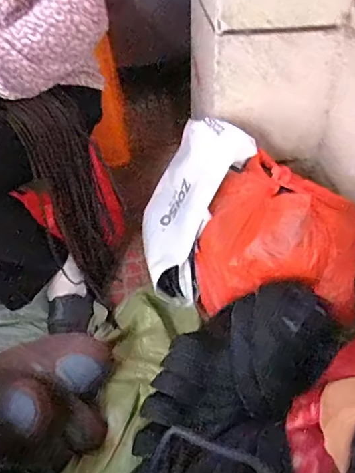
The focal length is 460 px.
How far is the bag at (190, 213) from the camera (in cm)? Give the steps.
Edges: (225, 121), (155, 289)
Actual span ≈ 37.7 cm
Span in the image = √((225 - 155)² + (289 - 121)²) = 182 px
Distance from the camera = focal length × actual span / span in the image = 460 × 37.7 / 182 = 95.3 cm
